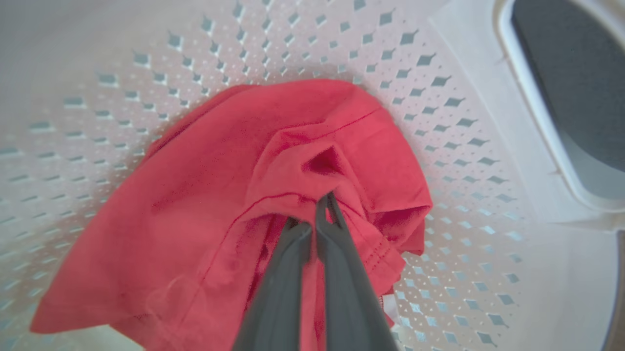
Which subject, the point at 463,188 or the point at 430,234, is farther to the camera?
the point at 430,234

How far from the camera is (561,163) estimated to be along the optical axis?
95 mm

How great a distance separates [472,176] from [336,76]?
9.6cm

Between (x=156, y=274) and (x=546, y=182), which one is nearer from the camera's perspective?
(x=546, y=182)

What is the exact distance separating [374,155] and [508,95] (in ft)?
0.226

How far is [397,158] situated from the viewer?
0.147 meters

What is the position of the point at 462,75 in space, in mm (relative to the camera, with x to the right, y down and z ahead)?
(64, -40, 100)

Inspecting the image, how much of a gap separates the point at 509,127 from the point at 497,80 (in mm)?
23

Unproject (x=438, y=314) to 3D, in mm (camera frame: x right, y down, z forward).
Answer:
(86, 101, 160)

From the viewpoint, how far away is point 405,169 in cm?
14.9

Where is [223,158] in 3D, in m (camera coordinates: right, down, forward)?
(-0.048, -0.006, 0.127)

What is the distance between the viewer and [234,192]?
0.421ft

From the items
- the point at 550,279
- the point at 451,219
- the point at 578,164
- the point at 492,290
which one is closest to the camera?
the point at 578,164

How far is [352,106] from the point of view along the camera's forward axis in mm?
132

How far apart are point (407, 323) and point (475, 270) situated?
0.062 m

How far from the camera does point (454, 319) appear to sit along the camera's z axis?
0.152 metres

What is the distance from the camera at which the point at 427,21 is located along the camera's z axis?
91 mm

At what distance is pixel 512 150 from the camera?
0.350ft

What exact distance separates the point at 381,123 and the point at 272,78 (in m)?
0.068

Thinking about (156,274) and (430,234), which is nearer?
(156,274)

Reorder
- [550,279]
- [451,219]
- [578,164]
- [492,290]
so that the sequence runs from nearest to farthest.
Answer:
[578,164] → [550,279] → [492,290] → [451,219]

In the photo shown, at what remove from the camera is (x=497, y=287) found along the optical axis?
0.456 feet

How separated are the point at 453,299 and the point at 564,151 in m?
0.116
